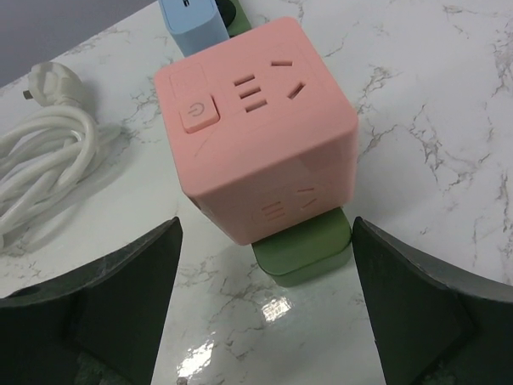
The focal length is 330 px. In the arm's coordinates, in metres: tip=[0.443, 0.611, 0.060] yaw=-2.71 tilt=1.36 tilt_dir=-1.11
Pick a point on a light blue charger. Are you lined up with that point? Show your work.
Light blue charger: pixel (191, 15)
Where the gripper would land if lowered vertically: (265, 228)
Gap right in the image ≈ -0.030 m
Gap up in the image ≈ 0.099 m
Image right, in the arm's axes = (cos(yaw), sin(yaw)) = (cos(-2.71), sin(-2.71)) = (-0.908, -0.418)
Image up, in the arm's axes = (-sin(yaw), cos(yaw)) = (0.418, -0.908)
Move = gap right × image right + gap up × image up = -0.030 × (-0.908, -0.418) + 0.099 × (0.418, -0.908) = (0.069, -0.077) m
New position = tip + move = (0.443, 0.611) + (0.069, -0.077) = (0.512, 0.534) m
Length of the move = √(0.069² + (-0.077)²) = 0.103 m
Lined up (within 0.02 m)? 0.103 ≥ 0.02, so no
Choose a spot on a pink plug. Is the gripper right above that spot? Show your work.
Pink plug: pixel (261, 121)
Where the gripper would land if lowered vertically: (265, 228)
Gap right in the image ≈ 0.008 m
Gap up in the image ≈ 0.016 m
Image right, in the arm's axes = (cos(yaw), sin(yaw)) = (cos(-2.71), sin(-2.71)) = (-0.908, -0.418)
Image up, in the arm's axes = (-sin(yaw), cos(yaw)) = (0.418, -0.908)
Move = gap right × image right + gap up × image up = 0.008 × (-0.908, -0.418) + 0.016 × (0.418, -0.908) = (-0.001, -0.018) m
New position = tip + move = (0.443, 0.611) + (-0.001, -0.018) = (0.442, 0.593) m
Length of the move = √((-0.001)² + (-0.018)²) = 0.018 m
Lined up (within 0.02 m)? 0.018 < 0.02, so yes
